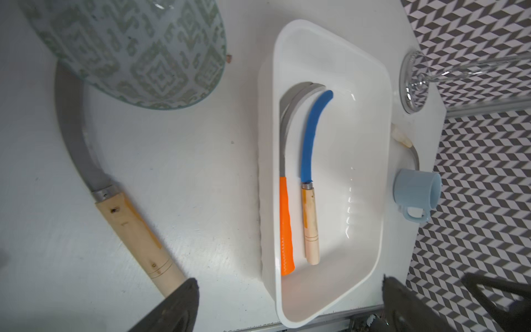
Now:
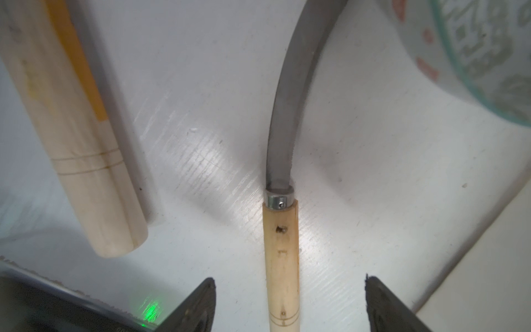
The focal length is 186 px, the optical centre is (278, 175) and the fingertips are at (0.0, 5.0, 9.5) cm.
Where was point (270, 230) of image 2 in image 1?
[106, 213]
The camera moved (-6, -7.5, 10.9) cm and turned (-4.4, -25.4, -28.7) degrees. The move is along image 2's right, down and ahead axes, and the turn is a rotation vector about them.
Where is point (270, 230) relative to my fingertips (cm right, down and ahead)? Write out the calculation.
In image 1: (106, 213)
Lens distortion: small
Corrected for the turn = (106, 213) rotated by (4.4, 25.4, 28.7) degrees = (223, 142)
Parallax in y = 142 - 230 = -88 px
Pixels from centre = 142 - 175 = -33 px
Depth = (focal length · move down - pixels from centre · move ahead) / parallax = (186 · (-7.5) - (-33) · 10.9) / (-88) = (-1395 - (-359.7)) / (-88) = -1035.3 / (-88) = 11.8 cm
Right of the camera ≈ -0.5 cm
Down from the camera ≈ 3.2 cm
From the fingertips = (right, down, depth) - fingertips = (-0.5, 3.2, 11.8) - (0.0, 5.0, 9.5) = (-0.5, -1.8, 2.3) cm
Would the fingertips close on that exact spot? no
